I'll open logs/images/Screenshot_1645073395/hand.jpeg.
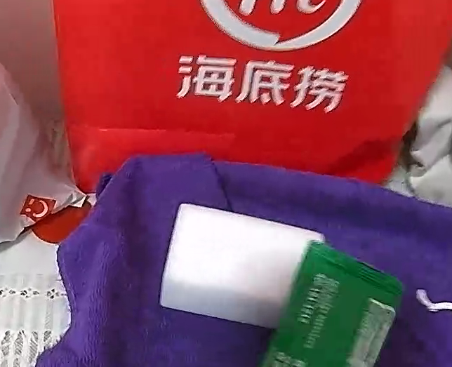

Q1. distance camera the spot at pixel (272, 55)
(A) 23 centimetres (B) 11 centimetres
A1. (A)

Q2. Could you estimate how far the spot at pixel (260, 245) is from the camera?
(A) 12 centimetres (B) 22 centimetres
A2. (B)

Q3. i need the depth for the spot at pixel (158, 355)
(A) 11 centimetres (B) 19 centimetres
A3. (B)

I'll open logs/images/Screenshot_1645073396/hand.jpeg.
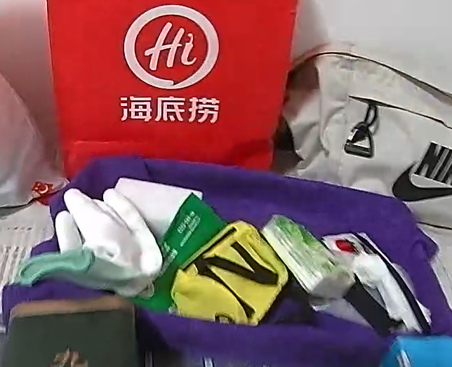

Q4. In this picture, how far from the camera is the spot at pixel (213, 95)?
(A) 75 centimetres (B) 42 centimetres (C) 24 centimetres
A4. (B)

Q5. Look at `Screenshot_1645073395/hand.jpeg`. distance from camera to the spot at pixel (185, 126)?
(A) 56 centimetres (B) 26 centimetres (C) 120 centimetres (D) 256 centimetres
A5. (B)

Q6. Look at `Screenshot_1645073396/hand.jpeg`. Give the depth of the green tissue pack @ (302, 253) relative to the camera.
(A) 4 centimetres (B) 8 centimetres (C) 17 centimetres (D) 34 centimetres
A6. (D)

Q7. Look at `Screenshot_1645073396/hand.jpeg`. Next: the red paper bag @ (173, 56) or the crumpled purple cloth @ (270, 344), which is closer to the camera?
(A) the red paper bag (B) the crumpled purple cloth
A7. (B)

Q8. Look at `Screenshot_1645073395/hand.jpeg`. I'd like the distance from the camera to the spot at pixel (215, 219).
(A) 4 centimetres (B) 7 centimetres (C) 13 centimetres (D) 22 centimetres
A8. (D)

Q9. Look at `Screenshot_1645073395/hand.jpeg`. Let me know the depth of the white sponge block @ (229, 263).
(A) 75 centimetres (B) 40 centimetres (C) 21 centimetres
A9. (C)

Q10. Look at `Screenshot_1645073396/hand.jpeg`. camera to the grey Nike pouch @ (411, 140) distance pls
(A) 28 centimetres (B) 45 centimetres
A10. (B)

